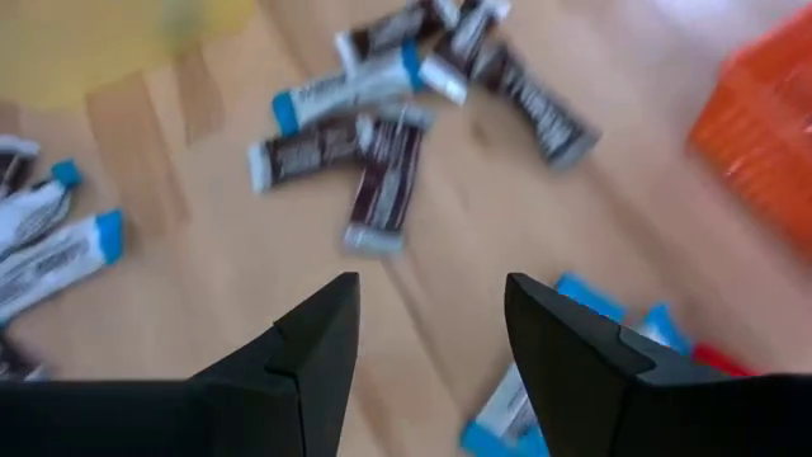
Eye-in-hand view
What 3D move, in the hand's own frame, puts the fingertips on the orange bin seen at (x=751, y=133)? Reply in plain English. 14.8 centimetres to the right, 3.0 centimetres up and 9.3 centimetres forward, gripper frame.
